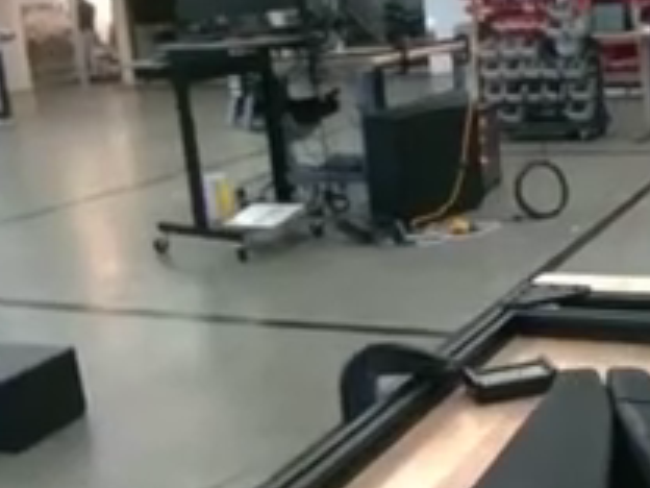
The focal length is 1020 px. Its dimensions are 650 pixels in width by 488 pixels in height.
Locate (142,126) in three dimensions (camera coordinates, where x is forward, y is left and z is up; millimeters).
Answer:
(6473, 1077, 717)

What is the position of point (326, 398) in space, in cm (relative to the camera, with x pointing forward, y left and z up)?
(289.1, -1.5, -43.3)

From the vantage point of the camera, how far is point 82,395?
10.176 ft

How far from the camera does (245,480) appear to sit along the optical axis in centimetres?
247.5

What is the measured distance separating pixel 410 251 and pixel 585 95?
5.277 feet

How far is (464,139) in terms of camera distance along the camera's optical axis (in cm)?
445.7

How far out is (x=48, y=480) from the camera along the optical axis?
2666 mm

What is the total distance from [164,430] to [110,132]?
12.715 feet

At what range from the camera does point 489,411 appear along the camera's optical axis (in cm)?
67.8

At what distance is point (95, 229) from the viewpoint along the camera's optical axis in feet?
17.157

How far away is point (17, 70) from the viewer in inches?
243.57

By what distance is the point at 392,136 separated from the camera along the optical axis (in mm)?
4330

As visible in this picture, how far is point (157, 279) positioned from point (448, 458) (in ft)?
12.240

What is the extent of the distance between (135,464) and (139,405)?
1.349 feet

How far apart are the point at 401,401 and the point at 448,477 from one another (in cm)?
9.5

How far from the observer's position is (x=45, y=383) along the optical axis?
297.5 centimetres

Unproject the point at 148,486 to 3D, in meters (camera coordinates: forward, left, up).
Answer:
(2.528, 0.405, -0.575)
